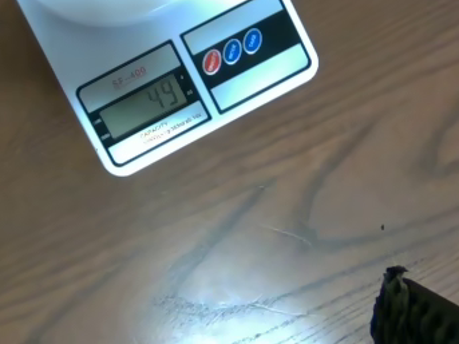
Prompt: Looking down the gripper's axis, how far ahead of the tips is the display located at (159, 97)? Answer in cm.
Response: ~18.6 centimeters.

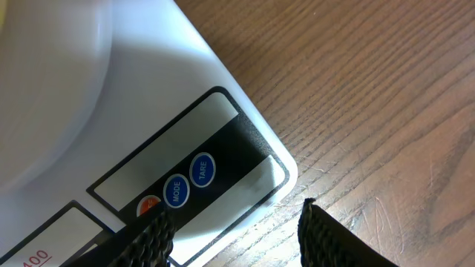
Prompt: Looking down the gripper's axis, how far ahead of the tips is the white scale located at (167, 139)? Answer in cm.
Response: ~1.5 centimeters.

